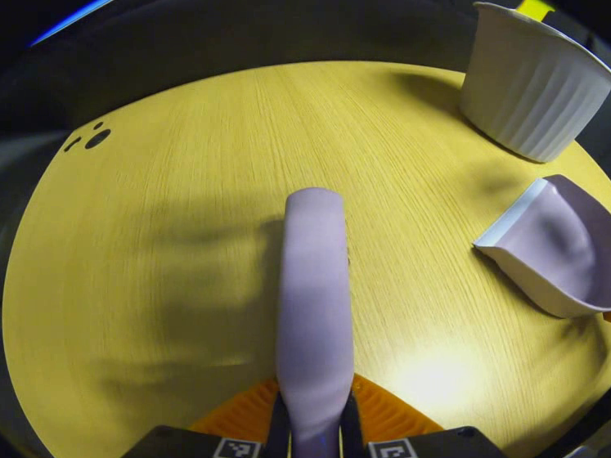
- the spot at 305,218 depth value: 13.3 cm
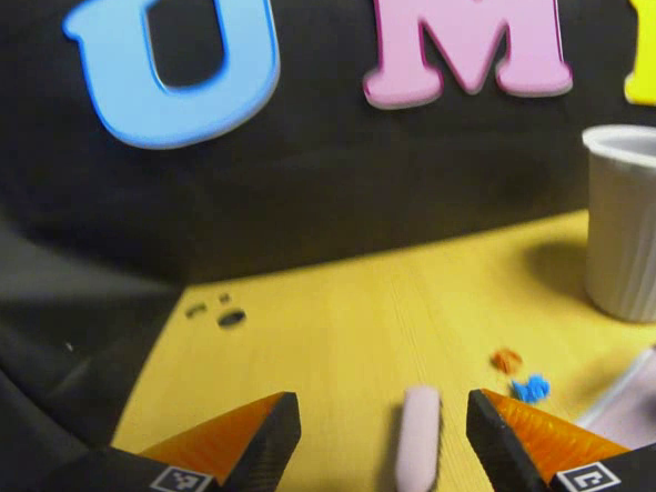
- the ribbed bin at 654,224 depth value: 25.1 cm
